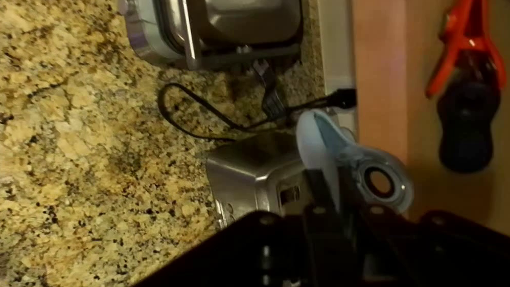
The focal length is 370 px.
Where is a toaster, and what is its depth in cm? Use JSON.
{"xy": [187, 25], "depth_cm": 47.1}
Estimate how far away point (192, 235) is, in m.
0.75
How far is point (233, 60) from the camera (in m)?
0.55
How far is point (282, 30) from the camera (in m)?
0.62
